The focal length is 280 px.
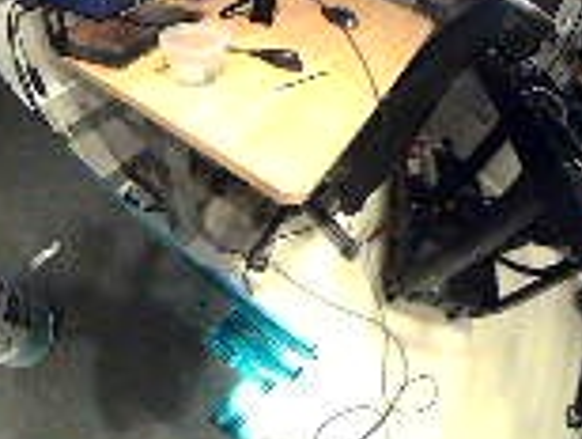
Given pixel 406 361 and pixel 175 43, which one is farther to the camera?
pixel 406 361

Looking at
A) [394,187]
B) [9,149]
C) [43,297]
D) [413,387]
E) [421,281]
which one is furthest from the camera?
[394,187]

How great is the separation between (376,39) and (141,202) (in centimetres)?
109.2

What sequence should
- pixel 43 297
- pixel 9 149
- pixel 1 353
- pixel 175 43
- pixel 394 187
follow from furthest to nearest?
pixel 394 187 → pixel 175 43 → pixel 9 149 → pixel 43 297 → pixel 1 353

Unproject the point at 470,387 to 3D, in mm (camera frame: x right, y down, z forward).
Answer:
(797, 713, 1021)

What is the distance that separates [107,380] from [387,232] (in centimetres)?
128.1

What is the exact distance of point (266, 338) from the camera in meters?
0.260

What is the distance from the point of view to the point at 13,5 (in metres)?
0.270

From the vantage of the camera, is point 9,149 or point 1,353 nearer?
point 1,353

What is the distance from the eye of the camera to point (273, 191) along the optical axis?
0.356m

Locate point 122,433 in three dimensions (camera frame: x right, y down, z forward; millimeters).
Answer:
(-128, 179, 171)

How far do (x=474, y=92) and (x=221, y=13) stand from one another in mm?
1505

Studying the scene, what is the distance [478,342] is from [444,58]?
118.8cm

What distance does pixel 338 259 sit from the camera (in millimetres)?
1218

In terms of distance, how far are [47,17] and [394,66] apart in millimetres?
808

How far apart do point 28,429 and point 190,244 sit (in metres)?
0.961

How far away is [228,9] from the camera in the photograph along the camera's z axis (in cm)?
60.6

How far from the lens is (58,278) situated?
0.221 meters

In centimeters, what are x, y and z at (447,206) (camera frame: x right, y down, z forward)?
(69.0, -5.1, 118.7)

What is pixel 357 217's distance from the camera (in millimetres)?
1319

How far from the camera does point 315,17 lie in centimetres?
73.9

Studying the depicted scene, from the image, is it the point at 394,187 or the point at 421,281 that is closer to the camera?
the point at 421,281

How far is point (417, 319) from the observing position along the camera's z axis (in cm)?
114.3
